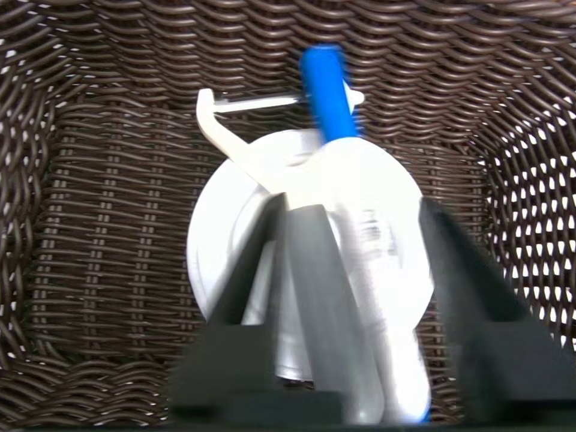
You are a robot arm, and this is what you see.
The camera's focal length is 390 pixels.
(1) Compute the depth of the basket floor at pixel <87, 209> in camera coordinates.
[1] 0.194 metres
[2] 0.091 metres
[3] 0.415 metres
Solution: 1
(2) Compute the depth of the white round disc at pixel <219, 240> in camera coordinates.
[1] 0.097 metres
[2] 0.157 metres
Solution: 2
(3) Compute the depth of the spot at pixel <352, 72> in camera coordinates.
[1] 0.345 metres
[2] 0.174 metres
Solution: 2
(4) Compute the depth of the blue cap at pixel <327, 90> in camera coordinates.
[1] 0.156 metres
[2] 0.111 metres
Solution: 1
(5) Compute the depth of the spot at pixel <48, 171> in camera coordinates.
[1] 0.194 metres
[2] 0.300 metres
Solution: 1
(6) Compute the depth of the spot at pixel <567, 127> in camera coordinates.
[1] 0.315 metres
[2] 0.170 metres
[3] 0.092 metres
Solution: 2
